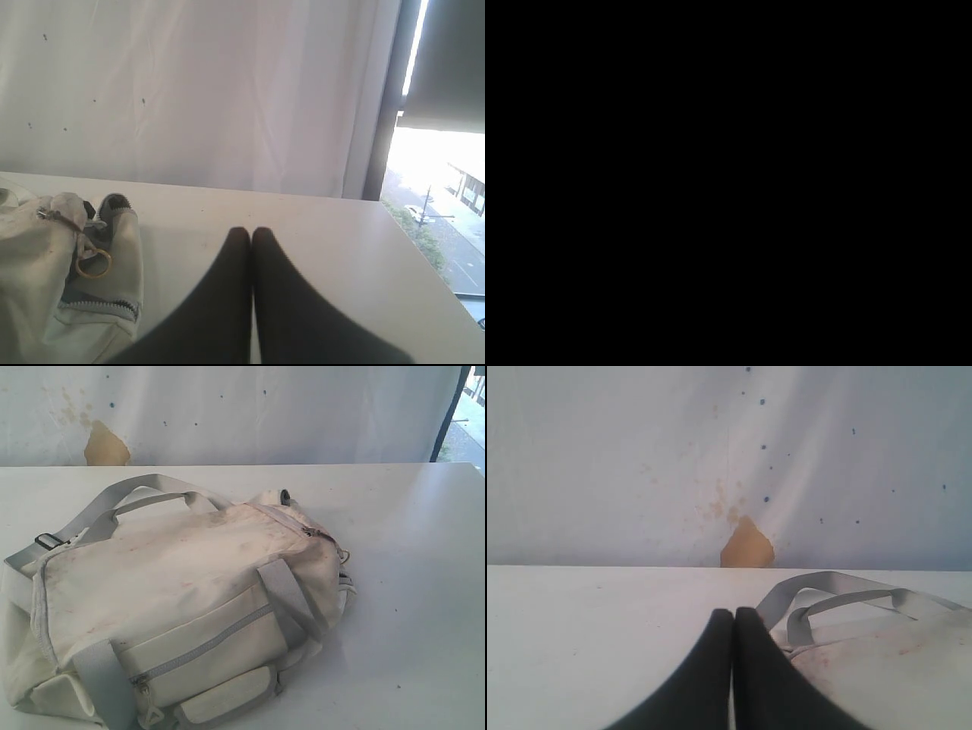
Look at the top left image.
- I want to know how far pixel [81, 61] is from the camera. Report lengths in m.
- 0.730 m
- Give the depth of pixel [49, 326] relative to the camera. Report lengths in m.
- 0.290 m
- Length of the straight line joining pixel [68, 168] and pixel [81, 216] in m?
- 0.490 m
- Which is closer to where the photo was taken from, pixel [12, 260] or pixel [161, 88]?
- pixel [12, 260]
